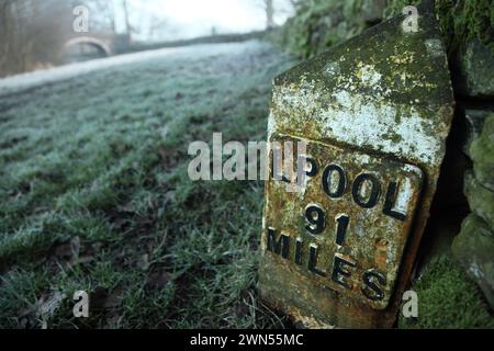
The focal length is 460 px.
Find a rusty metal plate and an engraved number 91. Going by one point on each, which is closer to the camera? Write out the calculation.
Rusty metal plate: at (356, 137), depth ≈ 86.8 cm
Engraved number 91: at (314, 218), depth ≈ 96.1 cm
Compare the depths: 86.8 < 96.1
Closer: rusty metal plate
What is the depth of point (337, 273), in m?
0.959
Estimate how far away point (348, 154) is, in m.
0.876
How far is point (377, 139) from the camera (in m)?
0.846
